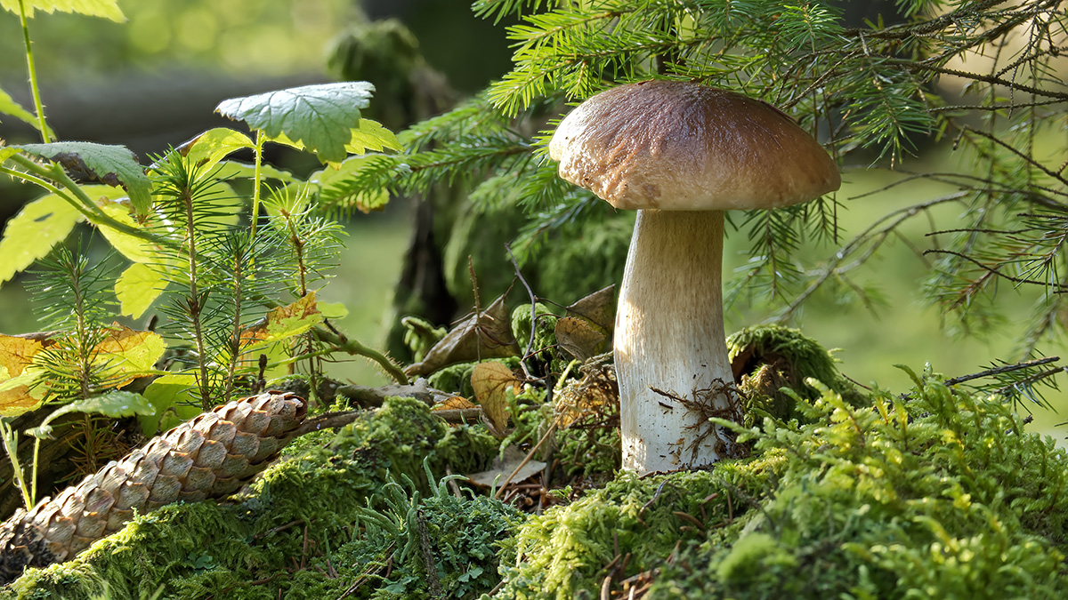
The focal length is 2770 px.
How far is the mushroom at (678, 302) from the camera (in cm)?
108.0
